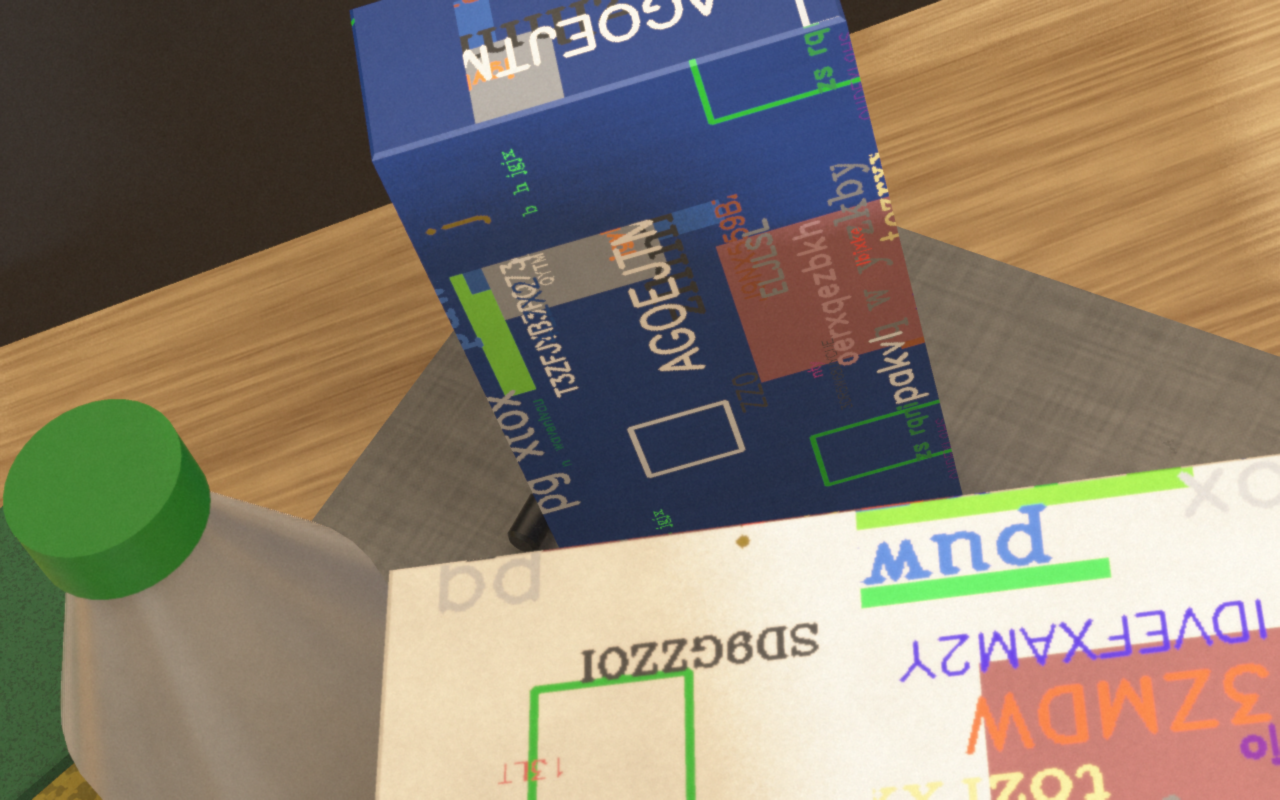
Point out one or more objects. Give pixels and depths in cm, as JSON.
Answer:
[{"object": "box", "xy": [661, 253], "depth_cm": 50.2}]

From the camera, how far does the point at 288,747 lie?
44.2 centimetres

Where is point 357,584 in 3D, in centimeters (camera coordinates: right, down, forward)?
(-4.9, 3.2, 45.7)

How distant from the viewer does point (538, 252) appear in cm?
49.6

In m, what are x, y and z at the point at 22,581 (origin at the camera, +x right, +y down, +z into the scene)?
(-0.148, 0.044, 0.633)

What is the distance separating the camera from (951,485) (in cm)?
57.9

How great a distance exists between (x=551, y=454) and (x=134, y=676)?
135mm

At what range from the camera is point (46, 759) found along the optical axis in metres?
0.601

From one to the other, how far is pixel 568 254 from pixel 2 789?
203 millimetres

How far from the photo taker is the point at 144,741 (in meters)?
0.439

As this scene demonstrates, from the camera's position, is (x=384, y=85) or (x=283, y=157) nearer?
(x=384, y=85)

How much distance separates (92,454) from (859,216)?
0.160m

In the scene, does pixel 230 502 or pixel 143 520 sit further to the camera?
pixel 230 502

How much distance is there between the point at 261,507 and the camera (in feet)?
1.497

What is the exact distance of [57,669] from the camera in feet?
2.019

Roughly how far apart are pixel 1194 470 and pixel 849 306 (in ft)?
0.666

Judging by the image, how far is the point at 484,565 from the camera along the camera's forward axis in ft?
1.121

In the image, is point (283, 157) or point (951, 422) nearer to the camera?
point (951, 422)
